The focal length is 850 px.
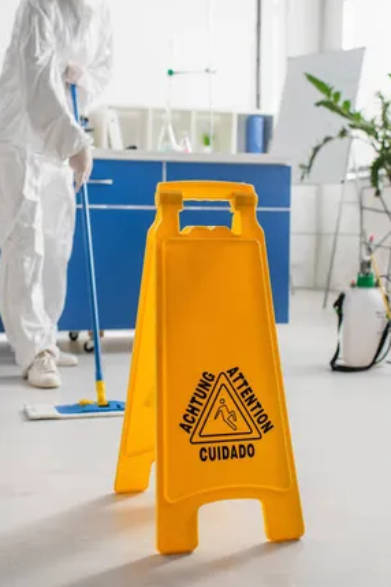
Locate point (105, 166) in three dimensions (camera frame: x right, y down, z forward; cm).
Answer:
(-36, -51, 338)

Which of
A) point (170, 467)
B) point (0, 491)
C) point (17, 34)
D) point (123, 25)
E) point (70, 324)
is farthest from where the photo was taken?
point (123, 25)

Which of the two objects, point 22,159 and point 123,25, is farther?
point 123,25

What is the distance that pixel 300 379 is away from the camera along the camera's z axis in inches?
113

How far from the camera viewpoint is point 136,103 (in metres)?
6.49

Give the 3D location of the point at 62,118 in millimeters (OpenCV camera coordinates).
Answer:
(-402, -528, 2547)

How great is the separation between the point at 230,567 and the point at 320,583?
14 centimetres

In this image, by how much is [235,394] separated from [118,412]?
3.09 feet

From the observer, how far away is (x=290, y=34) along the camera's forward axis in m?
7.11

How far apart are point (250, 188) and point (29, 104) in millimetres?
1373

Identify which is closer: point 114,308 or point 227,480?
point 227,480

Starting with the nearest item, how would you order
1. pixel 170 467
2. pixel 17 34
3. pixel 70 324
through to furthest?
1. pixel 170 467
2. pixel 17 34
3. pixel 70 324

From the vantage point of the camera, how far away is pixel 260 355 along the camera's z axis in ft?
4.55

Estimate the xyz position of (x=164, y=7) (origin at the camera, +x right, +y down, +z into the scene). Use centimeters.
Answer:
(-24, -227, 670)

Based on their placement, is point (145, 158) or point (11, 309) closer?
point (11, 309)

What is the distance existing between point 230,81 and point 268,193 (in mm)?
3577

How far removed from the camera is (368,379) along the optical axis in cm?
287

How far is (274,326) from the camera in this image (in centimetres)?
141

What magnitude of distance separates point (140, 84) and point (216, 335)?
5566mm

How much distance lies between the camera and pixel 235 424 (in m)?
1.36

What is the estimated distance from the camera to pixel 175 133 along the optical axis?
655 cm

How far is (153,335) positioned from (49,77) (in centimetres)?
136

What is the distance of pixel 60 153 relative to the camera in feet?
8.45
